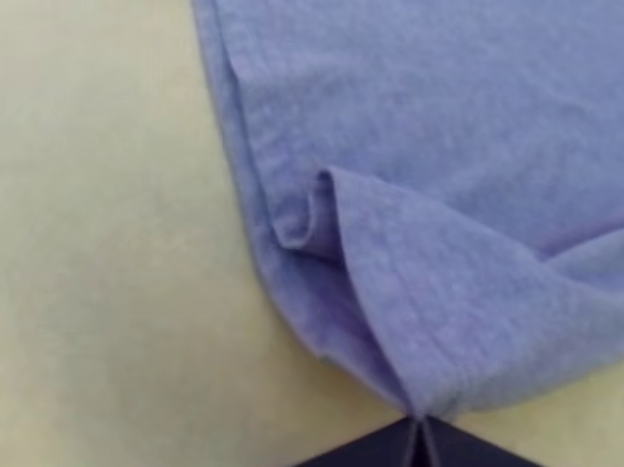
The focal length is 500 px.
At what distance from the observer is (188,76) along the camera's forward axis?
18.6cm

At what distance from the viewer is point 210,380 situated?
0.162 metres

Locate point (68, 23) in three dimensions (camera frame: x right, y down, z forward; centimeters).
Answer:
(-10.8, -9.2, 18.1)

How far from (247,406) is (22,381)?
0.084 metres

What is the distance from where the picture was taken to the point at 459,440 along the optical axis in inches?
2.93

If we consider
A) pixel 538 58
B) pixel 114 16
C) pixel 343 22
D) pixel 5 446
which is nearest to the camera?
pixel 5 446

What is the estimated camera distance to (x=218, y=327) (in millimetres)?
167

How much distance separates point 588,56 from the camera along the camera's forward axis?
237 millimetres

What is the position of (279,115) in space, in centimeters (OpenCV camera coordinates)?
(-1.4, -4.5, 18.7)

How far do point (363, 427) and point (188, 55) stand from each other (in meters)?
0.159

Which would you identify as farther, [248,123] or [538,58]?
[538,58]

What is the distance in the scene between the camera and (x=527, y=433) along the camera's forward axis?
179 mm

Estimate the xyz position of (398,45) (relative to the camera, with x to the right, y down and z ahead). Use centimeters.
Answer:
(3.5, -8.5, 20.8)

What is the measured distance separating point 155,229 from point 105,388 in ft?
0.188

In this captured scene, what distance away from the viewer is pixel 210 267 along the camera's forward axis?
0.171 metres

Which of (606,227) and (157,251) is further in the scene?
(606,227)

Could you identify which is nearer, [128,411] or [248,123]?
[128,411]

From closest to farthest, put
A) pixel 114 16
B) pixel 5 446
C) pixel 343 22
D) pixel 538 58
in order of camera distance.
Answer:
pixel 5 446 < pixel 114 16 < pixel 343 22 < pixel 538 58

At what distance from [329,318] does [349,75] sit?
0.100 meters

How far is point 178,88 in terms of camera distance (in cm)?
18.4

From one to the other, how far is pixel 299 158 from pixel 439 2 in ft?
0.375

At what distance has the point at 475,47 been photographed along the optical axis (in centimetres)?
21.8

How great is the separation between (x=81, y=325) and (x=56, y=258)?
0.084ft
